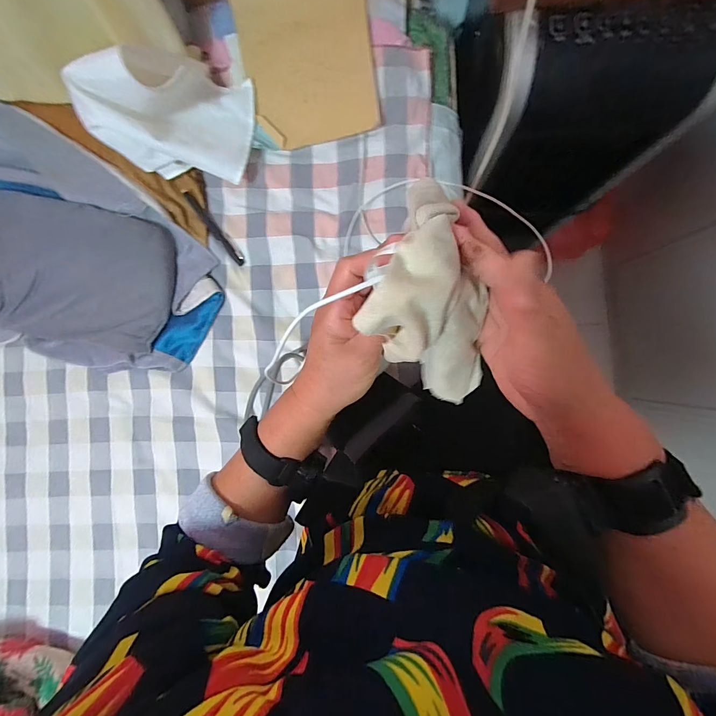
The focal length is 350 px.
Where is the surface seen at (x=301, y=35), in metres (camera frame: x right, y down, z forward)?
(-0.081, -0.460, 0.497)

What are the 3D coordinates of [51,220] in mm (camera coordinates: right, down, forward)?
(-427, -192, 483)

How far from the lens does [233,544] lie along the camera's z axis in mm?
288

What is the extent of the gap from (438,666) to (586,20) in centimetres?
60.5

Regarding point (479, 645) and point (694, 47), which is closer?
point (479, 645)

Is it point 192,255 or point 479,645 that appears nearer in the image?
point 479,645

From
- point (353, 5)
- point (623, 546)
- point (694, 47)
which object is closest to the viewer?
point (623, 546)

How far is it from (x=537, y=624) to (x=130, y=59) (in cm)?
64.9

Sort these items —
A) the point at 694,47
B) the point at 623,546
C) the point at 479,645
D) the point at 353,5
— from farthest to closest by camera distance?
the point at 353,5 > the point at 694,47 > the point at 623,546 > the point at 479,645

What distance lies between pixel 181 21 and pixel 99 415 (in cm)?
59.7

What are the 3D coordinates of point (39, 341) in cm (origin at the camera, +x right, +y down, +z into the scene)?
(-50.1, -2.7, 54.7)

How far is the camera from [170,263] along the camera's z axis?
523 mm

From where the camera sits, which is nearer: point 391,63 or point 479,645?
point 479,645

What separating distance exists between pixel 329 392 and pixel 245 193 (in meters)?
0.406

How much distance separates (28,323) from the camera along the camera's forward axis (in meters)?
0.536

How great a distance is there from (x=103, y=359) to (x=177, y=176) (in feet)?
0.972

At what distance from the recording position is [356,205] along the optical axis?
1.689 feet

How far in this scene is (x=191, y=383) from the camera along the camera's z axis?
21.19 inches

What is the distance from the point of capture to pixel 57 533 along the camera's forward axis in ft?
1.740

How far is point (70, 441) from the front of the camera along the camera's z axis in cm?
53.7

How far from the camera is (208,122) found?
492 mm

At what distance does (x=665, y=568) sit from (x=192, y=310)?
0.567m

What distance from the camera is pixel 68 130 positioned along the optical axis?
501 mm
